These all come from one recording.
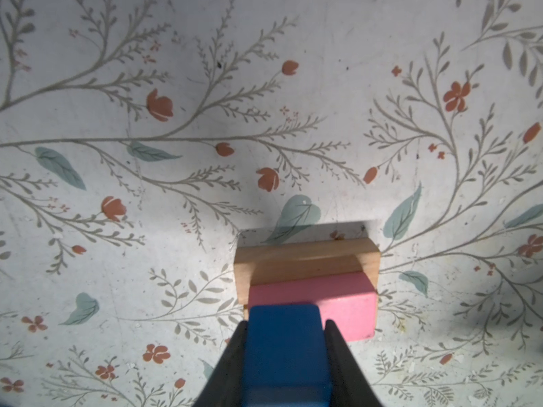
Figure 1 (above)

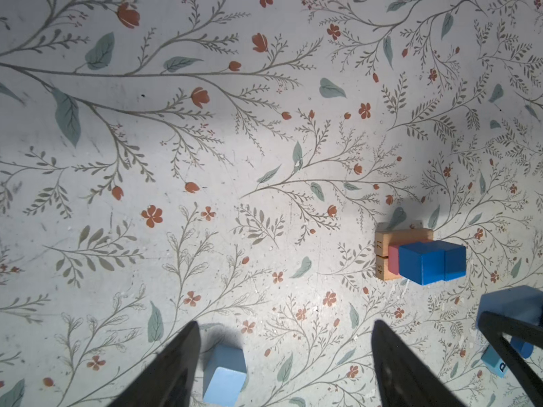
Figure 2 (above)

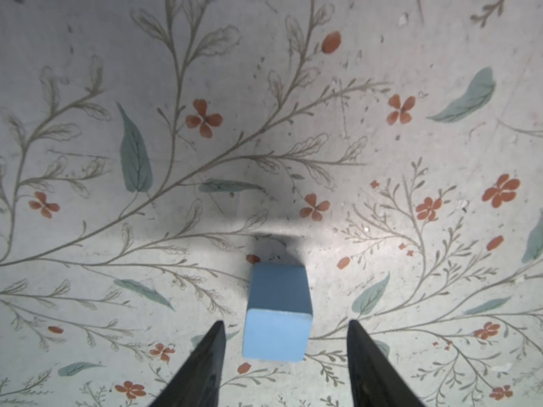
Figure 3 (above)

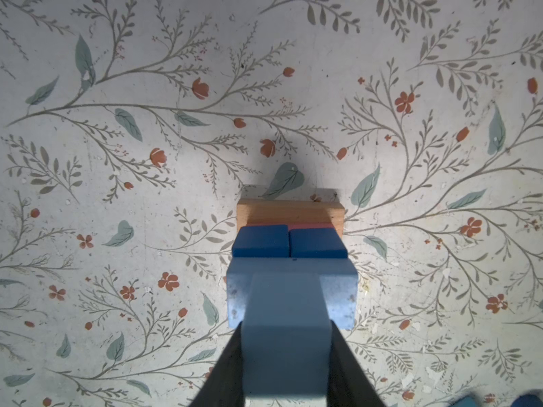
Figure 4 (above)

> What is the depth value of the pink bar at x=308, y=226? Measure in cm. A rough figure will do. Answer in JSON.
{"answer_cm": 15}
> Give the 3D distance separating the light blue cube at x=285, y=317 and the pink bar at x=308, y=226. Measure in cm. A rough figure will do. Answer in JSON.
{"answer_cm": 8}
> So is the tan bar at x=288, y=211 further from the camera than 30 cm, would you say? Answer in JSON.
{"answer": false}
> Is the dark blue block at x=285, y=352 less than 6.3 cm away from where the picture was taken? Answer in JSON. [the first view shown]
{"answer": false}
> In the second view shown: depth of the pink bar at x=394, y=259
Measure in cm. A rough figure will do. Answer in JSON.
{"answer_cm": 25}
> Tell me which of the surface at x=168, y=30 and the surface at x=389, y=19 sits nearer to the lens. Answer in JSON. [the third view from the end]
{"answer": "surface at x=168, y=30"}
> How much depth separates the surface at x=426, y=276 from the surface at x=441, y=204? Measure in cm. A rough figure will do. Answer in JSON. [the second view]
{"answer_cm": 8}
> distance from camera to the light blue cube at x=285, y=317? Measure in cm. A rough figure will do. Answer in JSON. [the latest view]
{"answer_cm": 8}
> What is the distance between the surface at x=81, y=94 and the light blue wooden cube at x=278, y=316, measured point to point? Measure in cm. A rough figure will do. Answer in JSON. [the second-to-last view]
{"answer_cm": 12}
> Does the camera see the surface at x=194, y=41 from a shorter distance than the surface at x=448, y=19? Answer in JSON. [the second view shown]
{"answer": true}
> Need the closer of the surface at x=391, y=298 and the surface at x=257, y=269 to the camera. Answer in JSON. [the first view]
{"answer": "surface at x=257, y=269"}
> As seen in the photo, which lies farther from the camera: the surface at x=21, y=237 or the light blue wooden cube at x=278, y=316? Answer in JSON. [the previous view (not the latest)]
{"answer": "surface at x=21, y=237"}
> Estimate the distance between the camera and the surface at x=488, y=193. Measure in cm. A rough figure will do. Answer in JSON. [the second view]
{"answer_cm": 31}
